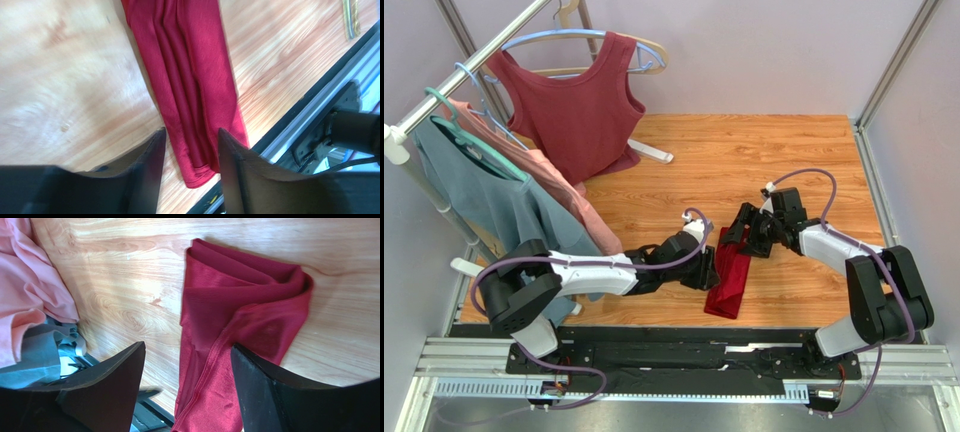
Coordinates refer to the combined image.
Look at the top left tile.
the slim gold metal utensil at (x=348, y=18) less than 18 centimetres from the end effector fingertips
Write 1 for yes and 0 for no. 0
